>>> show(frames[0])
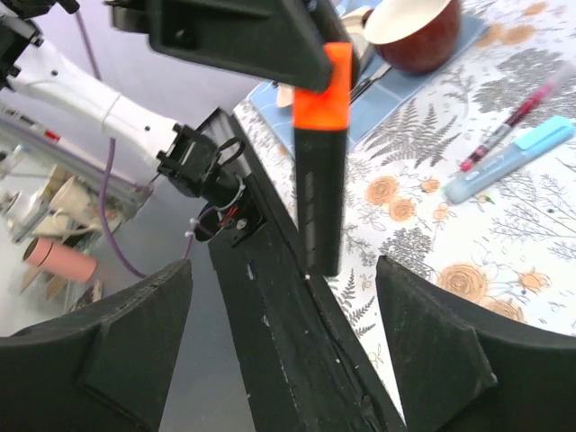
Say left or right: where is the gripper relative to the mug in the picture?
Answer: left
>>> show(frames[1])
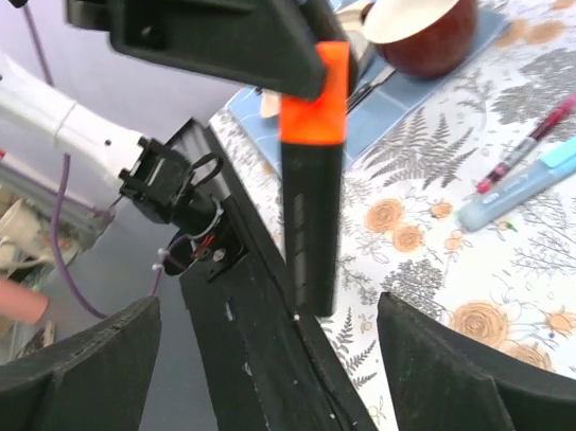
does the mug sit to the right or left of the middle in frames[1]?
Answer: right
